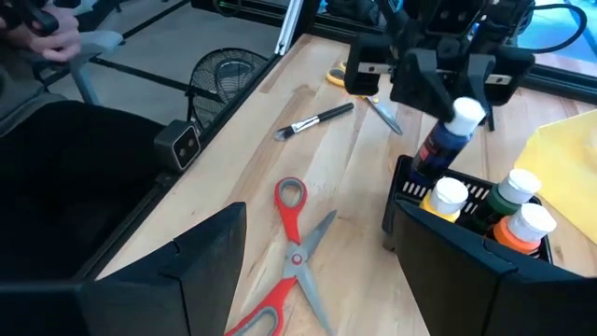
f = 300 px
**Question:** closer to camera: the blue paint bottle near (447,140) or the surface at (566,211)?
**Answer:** Looking at the blue paint bottle near (447,140) and the surface at (566,211), the camera sits closer to the blue paint bottle near (447,140).

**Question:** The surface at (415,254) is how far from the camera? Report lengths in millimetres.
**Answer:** The camera is separated from the surface at (415,254) by 98mm.

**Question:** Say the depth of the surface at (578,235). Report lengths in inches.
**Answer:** The distance from the camera to the surface at (578,235) is 14.2in.

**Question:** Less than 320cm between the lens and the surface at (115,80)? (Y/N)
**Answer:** Y.

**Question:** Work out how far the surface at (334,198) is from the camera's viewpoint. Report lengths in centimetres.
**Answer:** The distance between the lens and the surface at (334,198) is 37.1cm.

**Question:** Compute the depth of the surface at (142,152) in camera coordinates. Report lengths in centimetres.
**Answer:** From the viewpoint of this photo, the surface at (142,152) is 61.4cm away.

